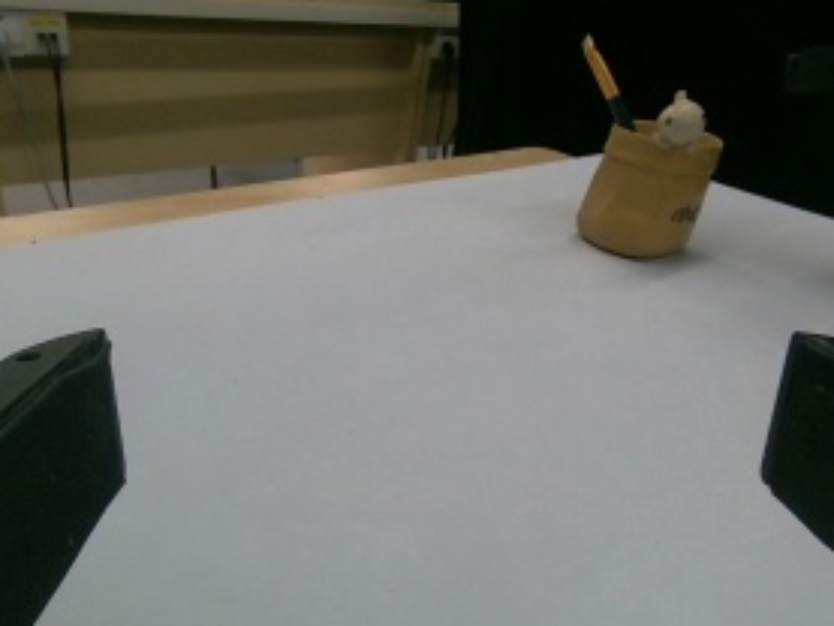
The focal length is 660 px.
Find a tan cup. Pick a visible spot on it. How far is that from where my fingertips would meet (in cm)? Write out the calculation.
Where the fingertips would meet: pixel (431, 357), depth ≈ 11.2 cm
Tan cup: pixel (651, 182), depth ≈ 41.8 cm
Forward = object depth − fingertip depth = 41.8 − 11.2 = 30.6 cm
Right of the fingertips ≈ 16.9 cm
Down from the fingertips ≈ -10.7 cm
Distance = √(forward² + right² + down²) = √(30.6² + 16.9² + (-10.7)²) = 36.6 cm
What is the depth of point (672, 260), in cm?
44.9
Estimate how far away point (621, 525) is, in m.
0.226
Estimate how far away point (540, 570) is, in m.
0.205
